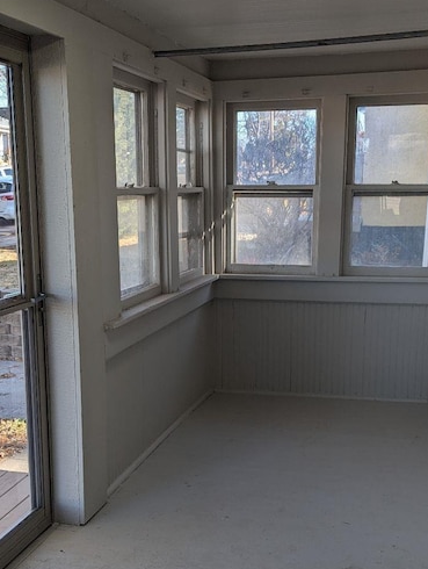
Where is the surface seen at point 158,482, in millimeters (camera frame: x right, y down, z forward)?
(-301, 1073, 3307)

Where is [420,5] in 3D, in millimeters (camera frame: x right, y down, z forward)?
(1005, -1346, 3102)

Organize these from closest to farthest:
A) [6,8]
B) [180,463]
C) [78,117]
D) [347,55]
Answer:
[6,8] < [78,117] < [180,463] < [347,55]

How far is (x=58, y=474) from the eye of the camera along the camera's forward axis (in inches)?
113

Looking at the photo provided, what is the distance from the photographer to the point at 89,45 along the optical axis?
2860 mm

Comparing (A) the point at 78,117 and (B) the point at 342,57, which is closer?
(A) the point at 78,117

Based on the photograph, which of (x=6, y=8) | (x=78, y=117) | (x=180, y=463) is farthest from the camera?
(x=180, y=463)

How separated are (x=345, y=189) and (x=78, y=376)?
8.27 feet

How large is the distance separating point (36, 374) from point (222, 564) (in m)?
1.15

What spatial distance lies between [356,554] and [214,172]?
116 inches

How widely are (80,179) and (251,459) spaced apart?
1.85 meters

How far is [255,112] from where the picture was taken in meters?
4.65

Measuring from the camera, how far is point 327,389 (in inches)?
185

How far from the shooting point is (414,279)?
4.38 m

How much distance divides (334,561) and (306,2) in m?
2.55

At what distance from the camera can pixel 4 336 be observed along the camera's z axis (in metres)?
2.56

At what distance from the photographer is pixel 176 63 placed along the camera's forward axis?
13.1 feet

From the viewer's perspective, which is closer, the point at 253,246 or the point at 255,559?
the point at 255,559

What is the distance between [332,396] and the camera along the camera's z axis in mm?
4666

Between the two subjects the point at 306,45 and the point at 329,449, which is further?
the point at 329,449

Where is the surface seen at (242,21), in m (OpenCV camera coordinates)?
(0.16, -1.40, 3.46)

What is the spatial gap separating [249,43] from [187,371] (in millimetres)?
2173

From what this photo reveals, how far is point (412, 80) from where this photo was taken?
422cm
